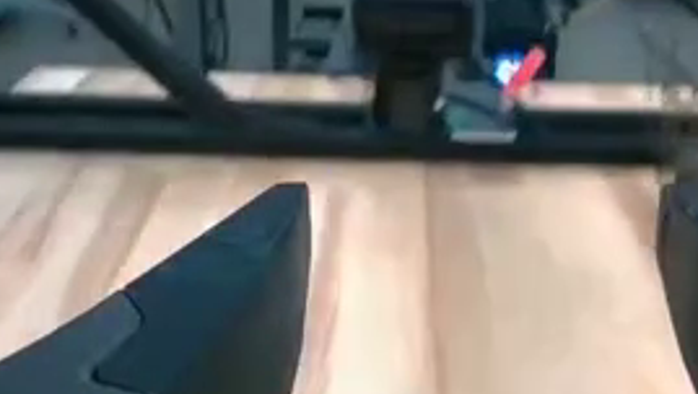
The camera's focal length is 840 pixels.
Looking from the camera, how much further away is the spot at pixel 84,81 than the spot at pixel 403,172? Report lengths in cm.

about 15.4cm

From the camera, how far is the spot at pixel 561,265? Report lengths in cm.

about 53.1cm

Pick the nearer of the spot at pixel 240,276 and the spot at pixel 652,231.

the spot at pixel 240,276

the depth at the spot at pixel 190,177? Report lengths in cm.

about 63.9cm

Please tell me the depth of the spot at pixel 400,377 as seen from the camera. Report lengths in cm.

about 43.9cm

Please compute the straight-line distance between the spot at pixel 561,265 and the spot at pixel 403,172. Report lengths in cm.

about 16.2cm

